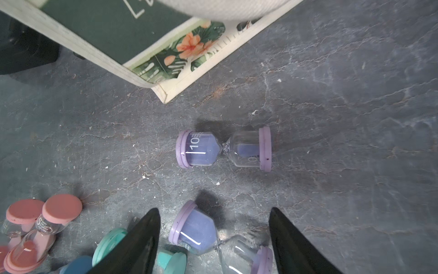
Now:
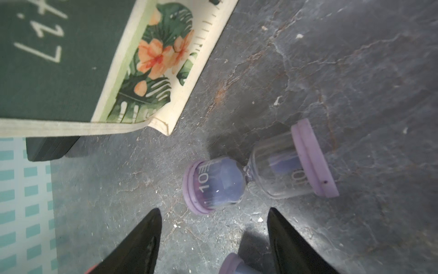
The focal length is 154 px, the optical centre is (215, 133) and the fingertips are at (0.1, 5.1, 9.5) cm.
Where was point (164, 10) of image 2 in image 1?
[213, 23]
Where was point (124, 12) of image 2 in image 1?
[191, 13]
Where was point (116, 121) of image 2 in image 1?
[137, 73]
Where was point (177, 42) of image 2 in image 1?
[207, 43]
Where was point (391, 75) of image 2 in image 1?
[312, 122]
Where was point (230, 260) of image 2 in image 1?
[188, 205]
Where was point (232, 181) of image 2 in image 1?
[213, 149]
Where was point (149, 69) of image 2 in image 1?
[182, 51]
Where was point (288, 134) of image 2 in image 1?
[257, 132]
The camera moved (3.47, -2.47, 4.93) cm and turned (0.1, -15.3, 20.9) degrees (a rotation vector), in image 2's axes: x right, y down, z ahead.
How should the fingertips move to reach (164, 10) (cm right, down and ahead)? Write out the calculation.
In image 1: (213, 23)
Lens distortion: small
Without the rotation = (213, 23) rotated by (-0.1, 15.3, -20.9) degrees = (214, 24)
Shift in x = 214 - 164 = 50 px
Pixels from centre = 214 - 215 = -1 px
Depth = (focal length * move right - pixels from centre * move ahead) / shift = (154 * 3.47 - (-1) * 4.93) / 50 = (534.38 - (-4.93)) / 50 = 539.31 / 50 = 10.8 cm
Right of the camera ~ -3.6 cm
Down from the camera ~ -8.1 cm
Offset = (right, down, depth) - fingertips = (-3.6, -8.1, 10.8) - (0.1, 5.1, 9.5) = (-3.7, -13.2, 1.3) cm
Between the fingers? no
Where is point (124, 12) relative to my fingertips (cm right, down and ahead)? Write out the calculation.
In image 1: (191, 13)
Lens distortion: small
Without the rotation = (191, 13) rotated by (-0.1, 15.3, -20.9) degrees = (192, 27)
Shift in x = 192 - 124 = 68 px
Pixels from centre = 192 - 215 = -23 px
Depth = (focal length * move right - pixels from centre * move ahead) / shift = (154 * 3.47 - (-23) * 4.93) / 68 = (534.38 - (-113.39)) / 68 = 647.77 / 68 = 9.5 cm
Right of the camera ~ -5.6 cm
Down from the camera ~ -7.0 cm
Offset = (right, down, depth) - fingertips = (-5.6, -7.0, 9.5) - (0.1, 5.1, 9.5) = (-5.7, -12.1, 0.0) cm
Between the fingers? no
